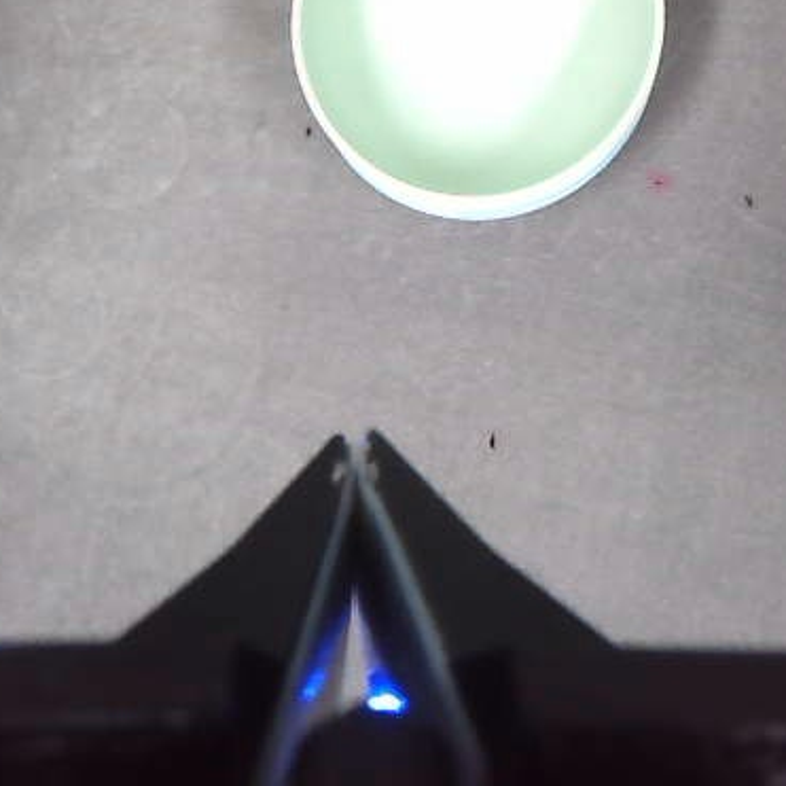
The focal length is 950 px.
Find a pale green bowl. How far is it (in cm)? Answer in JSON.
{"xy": [479, 7], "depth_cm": 42.5}
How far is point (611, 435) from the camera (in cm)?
40.4
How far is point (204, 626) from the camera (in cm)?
8.2
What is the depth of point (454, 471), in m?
0.41
